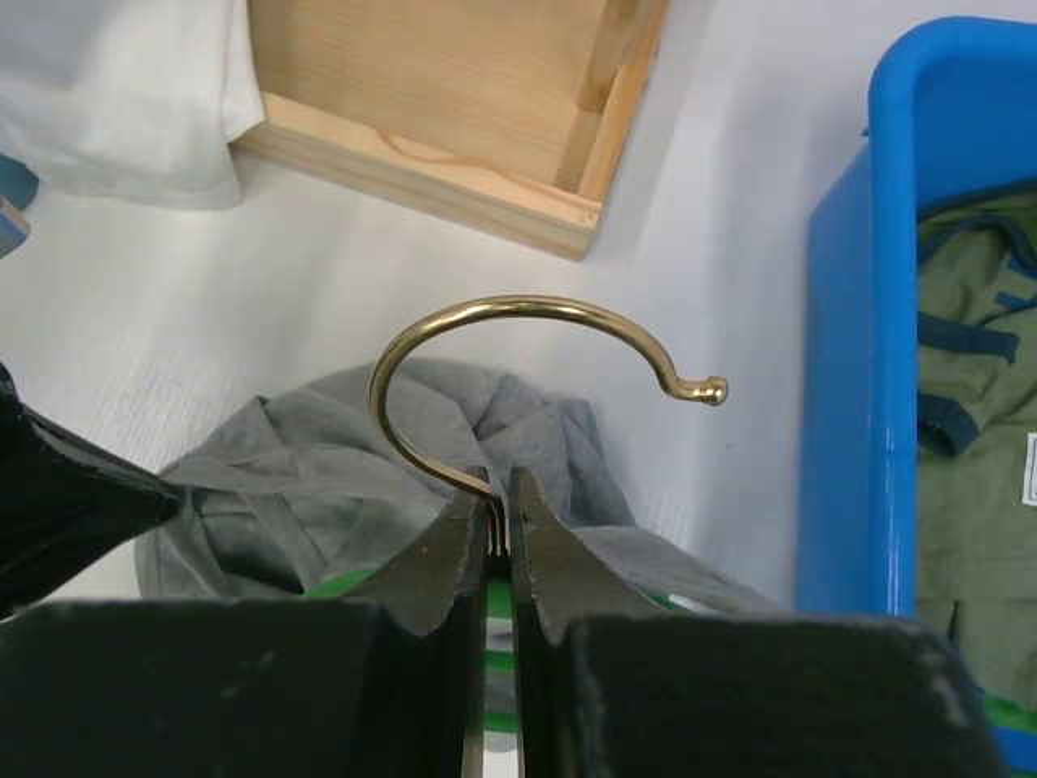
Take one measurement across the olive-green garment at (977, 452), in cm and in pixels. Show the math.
True size ≈ 27.2 cm
Edges: (977, 205), (977, 679)
Size in the image = 679 − 205 = 474 px
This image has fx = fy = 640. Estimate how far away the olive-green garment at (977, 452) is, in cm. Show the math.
Depth = focal length × true size / size in the image = 640 × 27.2 / 474 = 36.7 cm
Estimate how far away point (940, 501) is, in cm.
34.6
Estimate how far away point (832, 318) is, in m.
0.337
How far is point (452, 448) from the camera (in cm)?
31.2
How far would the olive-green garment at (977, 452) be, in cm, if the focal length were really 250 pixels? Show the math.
Depth = focal length × true size / size in the image = 250 × 27.2 / 474 = 14.3 cm
